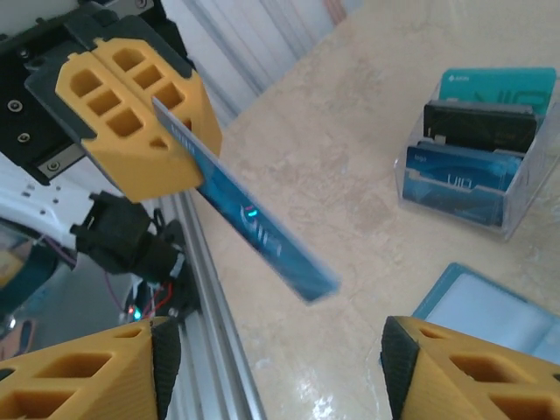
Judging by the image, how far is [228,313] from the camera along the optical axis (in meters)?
0.411

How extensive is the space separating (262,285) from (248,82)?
48.9cm

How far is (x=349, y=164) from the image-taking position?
0.434 m

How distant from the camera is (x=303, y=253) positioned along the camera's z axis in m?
0.118

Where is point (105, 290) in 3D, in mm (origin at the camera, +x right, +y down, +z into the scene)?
(-306, 147, 607)

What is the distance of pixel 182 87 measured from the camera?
131 millimetres

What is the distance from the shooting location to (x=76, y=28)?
0.135 meters

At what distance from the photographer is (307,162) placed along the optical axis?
483 millimetres

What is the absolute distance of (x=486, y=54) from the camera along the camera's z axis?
1.326 feet

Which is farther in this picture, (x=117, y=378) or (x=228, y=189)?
(x=228, y=189)

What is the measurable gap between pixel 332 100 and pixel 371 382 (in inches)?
15.84

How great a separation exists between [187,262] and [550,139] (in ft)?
1.444

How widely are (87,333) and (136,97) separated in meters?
0.567

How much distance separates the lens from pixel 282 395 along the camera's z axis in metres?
0.314

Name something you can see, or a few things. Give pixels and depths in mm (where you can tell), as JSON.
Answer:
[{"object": "blue credit card", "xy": [255, 223], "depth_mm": 124}, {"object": "clear card rack", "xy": [516, 211]}, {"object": "card holder", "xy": [490, 306], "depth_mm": 253}]

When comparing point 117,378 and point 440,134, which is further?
point 440,134

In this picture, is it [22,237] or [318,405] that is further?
[22,237]

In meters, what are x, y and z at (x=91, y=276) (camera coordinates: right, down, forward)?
(-0.366, 0.134, 0.672)
